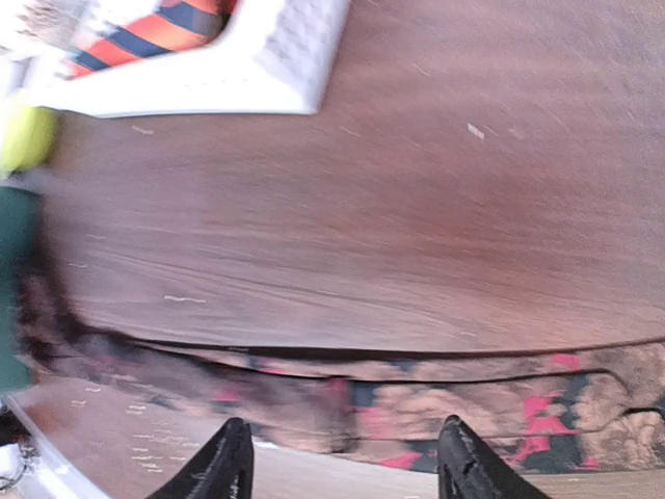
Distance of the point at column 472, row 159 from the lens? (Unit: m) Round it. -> 0.17 metres
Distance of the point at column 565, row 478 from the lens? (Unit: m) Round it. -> 0.14 metres
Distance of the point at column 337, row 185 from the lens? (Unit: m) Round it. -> 0.20 metres
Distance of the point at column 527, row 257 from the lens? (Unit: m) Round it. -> 0.16 metres
